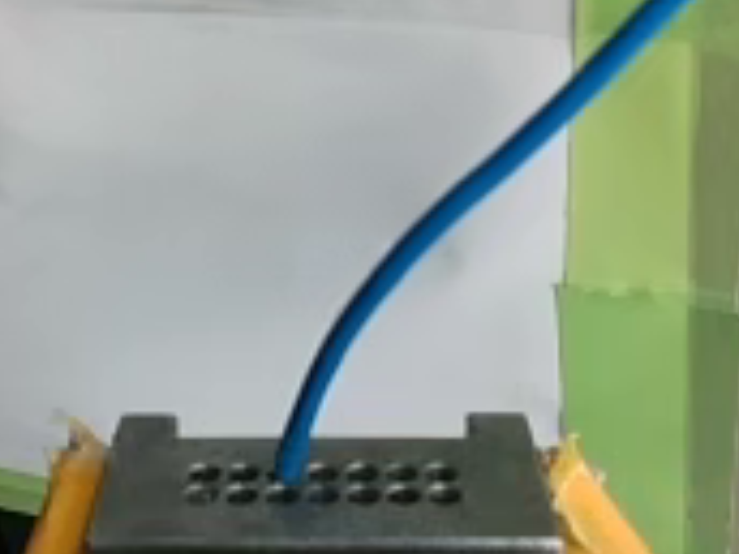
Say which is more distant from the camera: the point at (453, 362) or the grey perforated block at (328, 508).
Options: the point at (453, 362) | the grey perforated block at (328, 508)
the point at (453, 362)
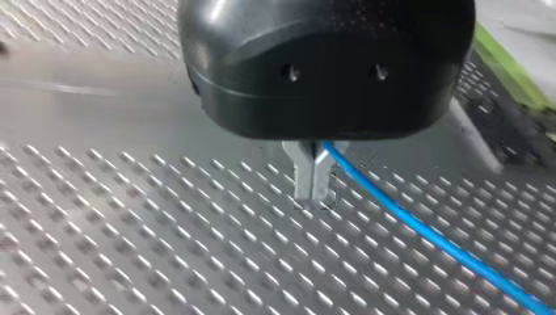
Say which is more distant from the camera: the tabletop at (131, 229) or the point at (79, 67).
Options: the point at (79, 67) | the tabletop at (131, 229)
the point at (79, 67)
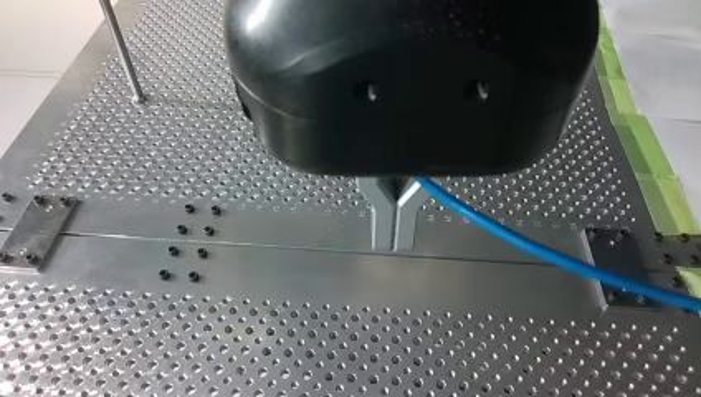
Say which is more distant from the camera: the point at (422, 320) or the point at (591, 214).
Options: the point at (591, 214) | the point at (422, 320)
the point at (591, 214)
